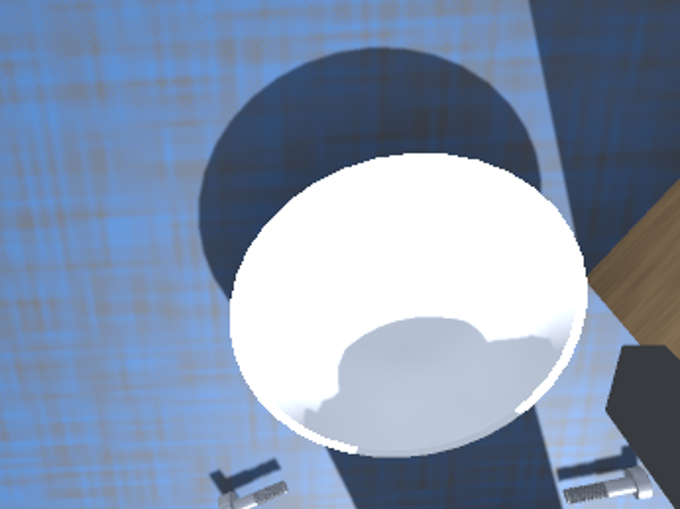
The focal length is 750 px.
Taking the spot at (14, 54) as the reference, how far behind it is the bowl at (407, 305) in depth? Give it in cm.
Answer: The offset in depth of the bowl at (407, 305) relative to the spot at (14, 54) is 5.4 centimeters.
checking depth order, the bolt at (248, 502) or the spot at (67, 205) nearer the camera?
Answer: Of the spot at (67, 205) and the bolt at (248, 502), the one nearer the lens is the spot at (67, 205).
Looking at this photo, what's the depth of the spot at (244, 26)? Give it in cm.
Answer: Seen from the camera, the spot at (244, 26) lies at a depth of 21.6 centimeters.
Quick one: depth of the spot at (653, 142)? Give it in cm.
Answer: From the lens, the spot at (653, 142) is about 25.1 centimeters away.
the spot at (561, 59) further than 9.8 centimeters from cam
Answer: yes
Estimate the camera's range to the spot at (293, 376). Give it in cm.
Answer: From the viewpoint of this photo, the spot at (293, 376) is 26.1 centimeters away.
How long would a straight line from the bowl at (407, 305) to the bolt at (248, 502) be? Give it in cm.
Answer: The real-world distance between the bowl at (407, 305) and the bolt at (248, 502) is approximately 10.1 centimeters.
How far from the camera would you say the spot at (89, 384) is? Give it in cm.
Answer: The camera's distance to the spot at (89, 384) comes out to 26.9 centimeters.
